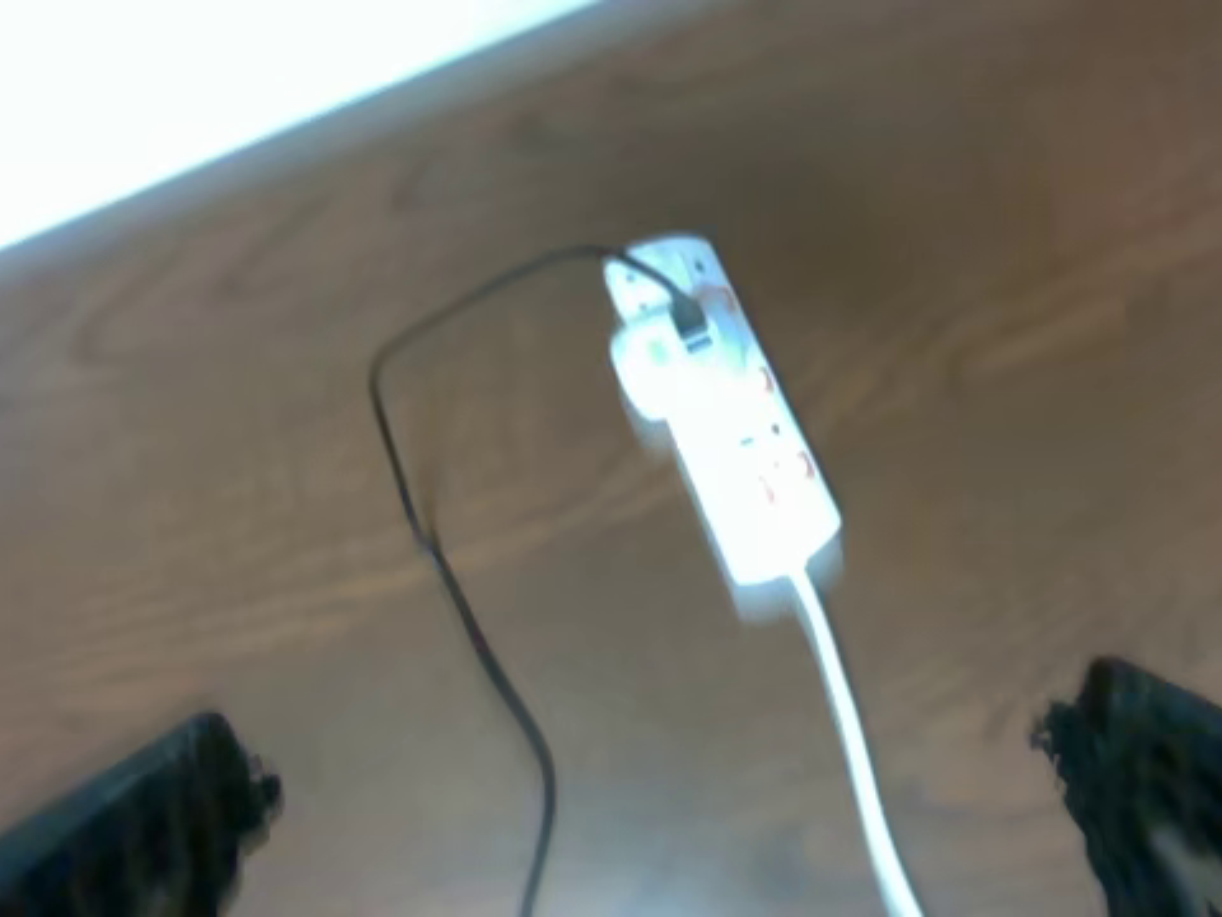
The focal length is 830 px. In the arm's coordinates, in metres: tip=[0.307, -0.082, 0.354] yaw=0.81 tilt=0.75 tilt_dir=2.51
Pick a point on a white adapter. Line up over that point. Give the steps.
White adapter: pixel (701, 385)
Going straight down, the gripper lands at: (716, 730)
Error right in the picture: about -0.002 m
Error up in the picture: about 0.179 m
Picture right, in the arm's axes = (cos(yaw), sin(yaw)) = (cos(0.81), sin(0.81)) = (0.689, 0.724)
Picture up, in the arm's axes = (-sin(yaw), cos(yaw)) = (-0.724, 0.689)
Move = error right * picture right + error up * picture up = -0.002 * (0.689, 0.724) + 0.179 * (-0.724, 0.689) = (-0.131, 0.122) m
Target = tip + move = (0.307, -0.082) + (-0.131, 0.122) = (0.176, 0.040) m
Distance to move = sqrt((-0.131)^2 + 0.122^2) = 0.179 m
Lined up before moving (within 0.02 m)? 0.179 >= 0.02, so no
